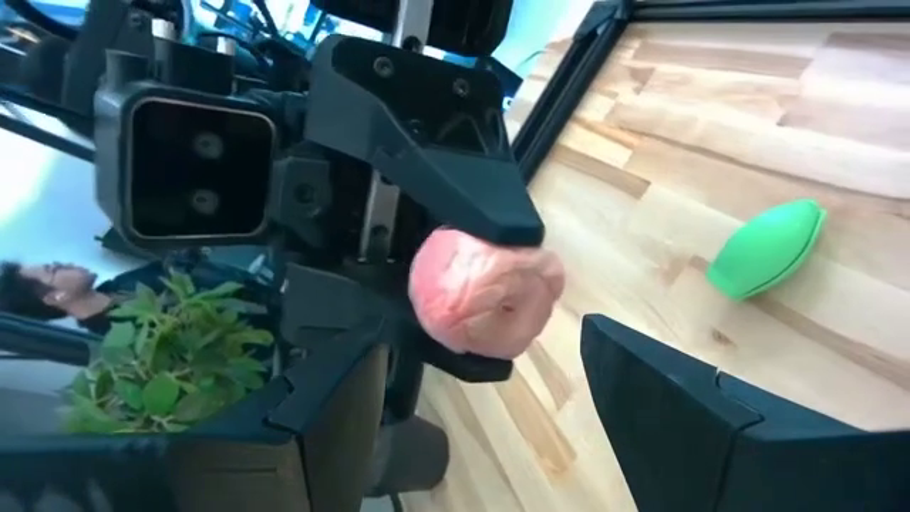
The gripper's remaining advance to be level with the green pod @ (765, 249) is 22.8 centimetres.
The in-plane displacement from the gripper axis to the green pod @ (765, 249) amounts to 22.2 centimetres right and 6.0 centimetres down.
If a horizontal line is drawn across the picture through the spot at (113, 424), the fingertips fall above it.
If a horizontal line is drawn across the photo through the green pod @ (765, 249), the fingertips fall below it.
